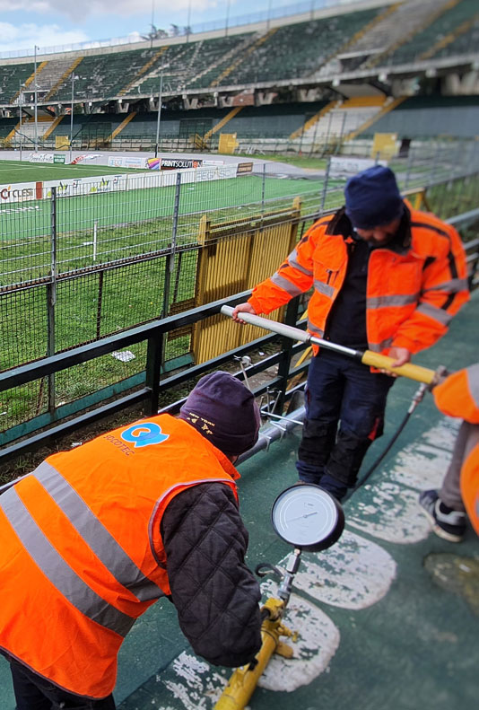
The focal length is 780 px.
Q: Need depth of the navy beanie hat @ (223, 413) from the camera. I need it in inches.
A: about 93 in
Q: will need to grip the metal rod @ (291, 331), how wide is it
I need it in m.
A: about 0.04 m
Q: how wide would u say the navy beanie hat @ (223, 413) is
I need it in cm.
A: about 20 cm
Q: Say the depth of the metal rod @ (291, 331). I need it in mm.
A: about 2693 mm
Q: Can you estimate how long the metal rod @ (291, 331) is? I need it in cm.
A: about 52 cm
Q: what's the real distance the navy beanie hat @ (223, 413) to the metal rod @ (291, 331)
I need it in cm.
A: about 48 cm
